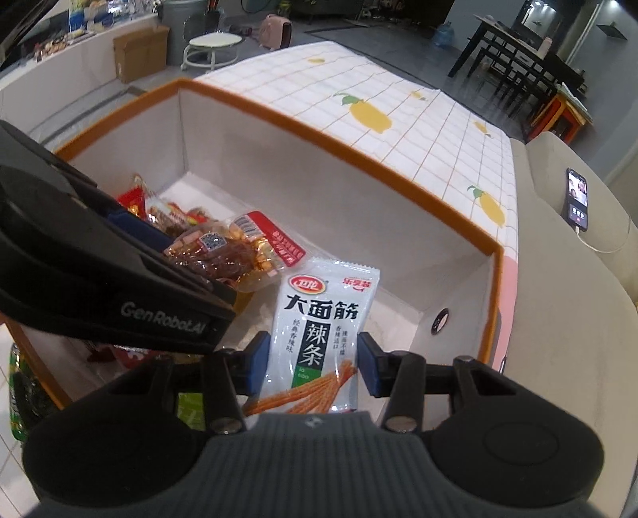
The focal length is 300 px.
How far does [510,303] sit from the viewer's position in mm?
307

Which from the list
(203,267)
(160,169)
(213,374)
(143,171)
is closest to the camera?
(213,374)

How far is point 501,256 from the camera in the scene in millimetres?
169

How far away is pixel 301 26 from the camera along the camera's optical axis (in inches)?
79.92

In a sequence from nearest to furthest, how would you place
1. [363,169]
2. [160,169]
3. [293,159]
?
[363,169]
[293,159]
[160,169]

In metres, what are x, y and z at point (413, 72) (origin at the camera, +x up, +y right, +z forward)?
(1.618, 0.813, 1.967)

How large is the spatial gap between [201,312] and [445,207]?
16.1cm

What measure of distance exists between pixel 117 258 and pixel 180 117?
23.7cm

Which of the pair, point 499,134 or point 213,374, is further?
point 499,134

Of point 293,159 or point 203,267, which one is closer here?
point 203,267

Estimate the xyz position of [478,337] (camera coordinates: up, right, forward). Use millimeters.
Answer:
(-38, 92, 148)

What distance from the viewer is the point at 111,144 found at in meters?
0.180

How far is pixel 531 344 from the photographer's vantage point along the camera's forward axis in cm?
29.1

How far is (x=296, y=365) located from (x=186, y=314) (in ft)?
0.225

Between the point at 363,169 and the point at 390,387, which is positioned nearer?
the point at 390,387

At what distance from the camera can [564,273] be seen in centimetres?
38.2

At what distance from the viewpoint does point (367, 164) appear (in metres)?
0.187

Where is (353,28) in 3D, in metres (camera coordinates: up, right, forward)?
(2.550, 0.416, 2.382)

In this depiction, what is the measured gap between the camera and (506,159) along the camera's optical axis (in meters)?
0.525

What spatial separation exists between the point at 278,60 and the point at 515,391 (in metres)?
0.662

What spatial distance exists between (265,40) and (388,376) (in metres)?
2.060

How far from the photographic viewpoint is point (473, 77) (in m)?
2.562

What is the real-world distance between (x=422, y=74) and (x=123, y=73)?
86.56 inches
